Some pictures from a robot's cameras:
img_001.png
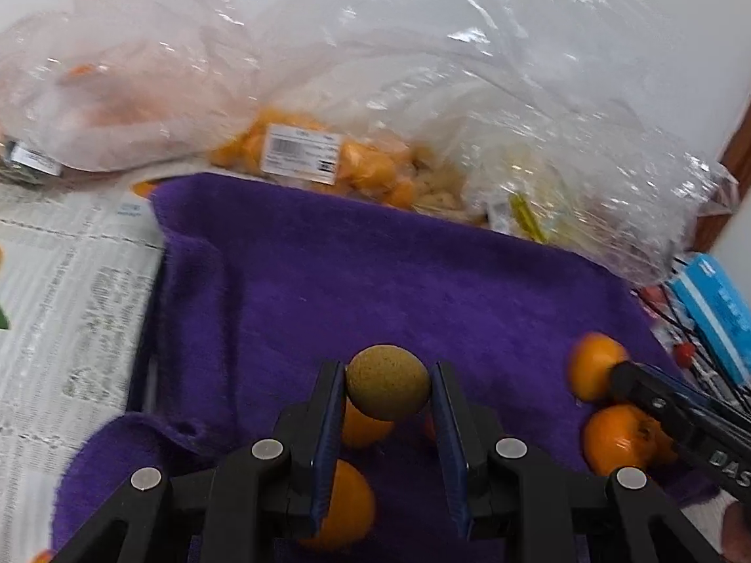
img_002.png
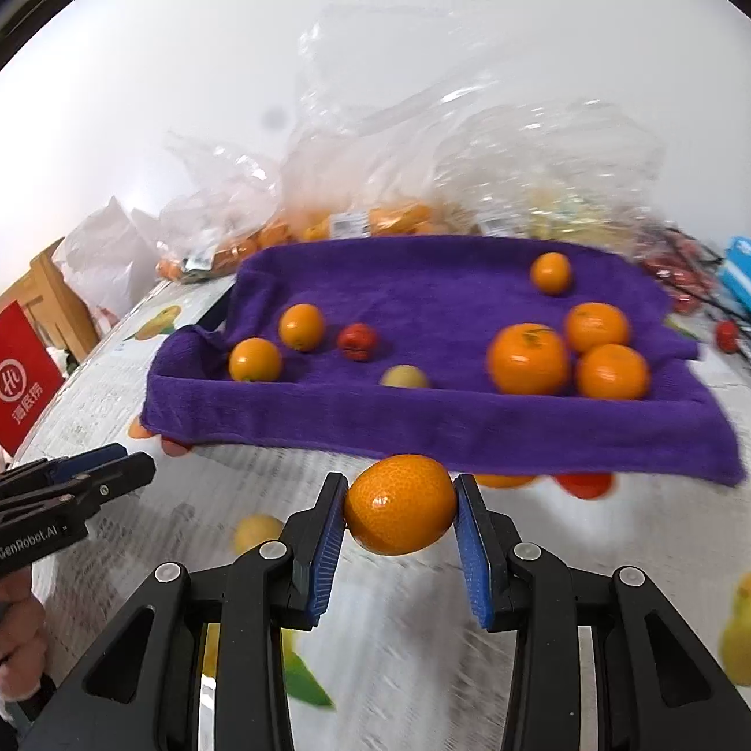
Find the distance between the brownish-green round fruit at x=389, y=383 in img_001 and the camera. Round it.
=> Around 4 inches.
